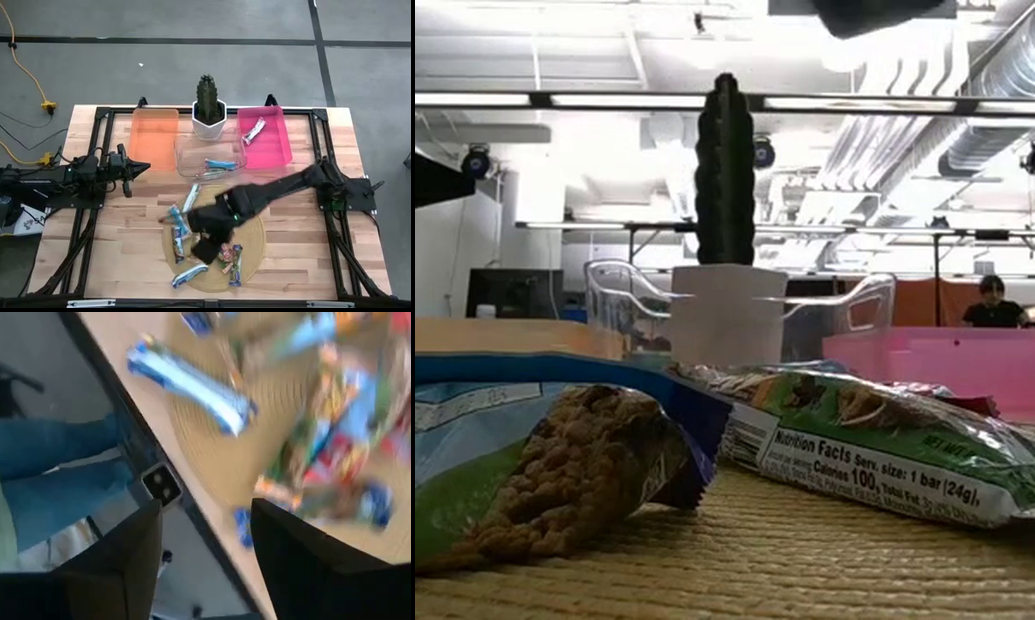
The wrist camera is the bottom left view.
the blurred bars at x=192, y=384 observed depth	25.8 centimeters
